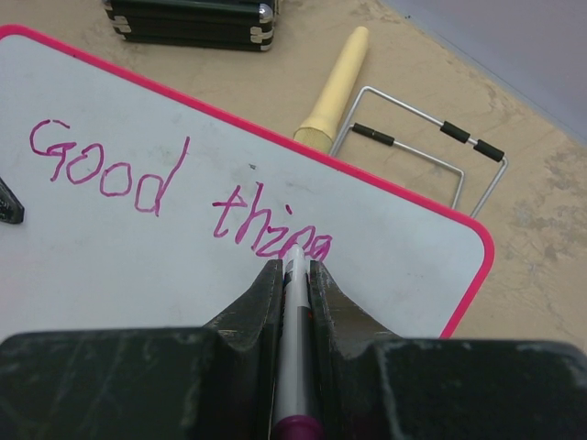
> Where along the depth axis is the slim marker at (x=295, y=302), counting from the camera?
about 11.6 cm
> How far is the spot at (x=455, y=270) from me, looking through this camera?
about 20.7 cm
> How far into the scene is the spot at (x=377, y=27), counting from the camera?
about 51.9 cm
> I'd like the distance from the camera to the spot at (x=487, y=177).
about 43.0 cm
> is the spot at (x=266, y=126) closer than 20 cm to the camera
no
